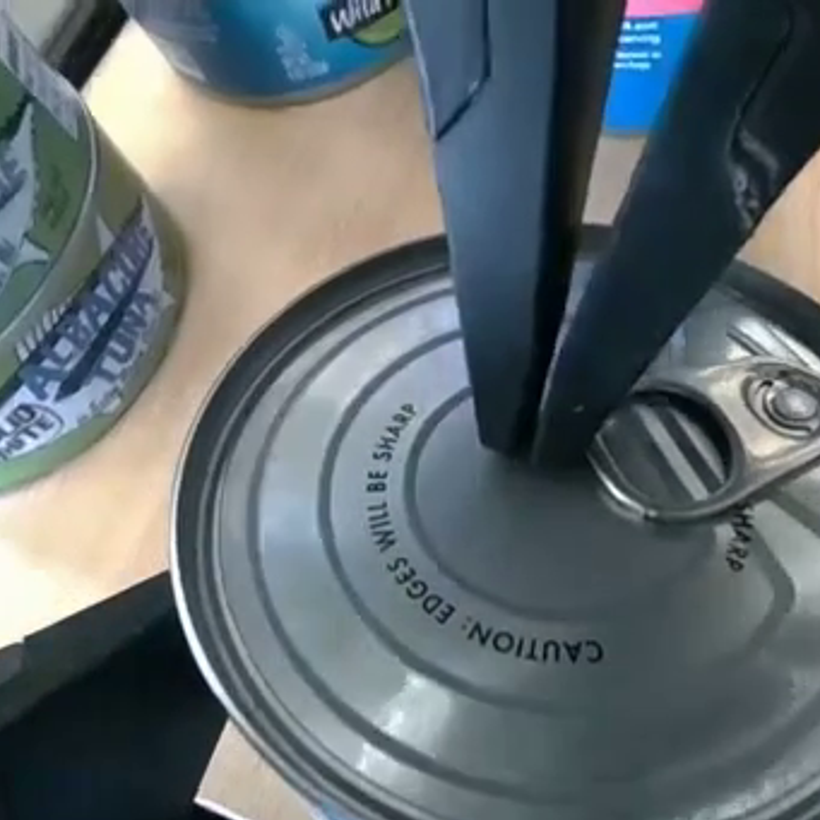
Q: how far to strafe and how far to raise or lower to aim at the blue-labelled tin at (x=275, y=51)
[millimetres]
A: left by 56, then up by 78
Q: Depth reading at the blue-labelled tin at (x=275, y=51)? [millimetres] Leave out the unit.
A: 171
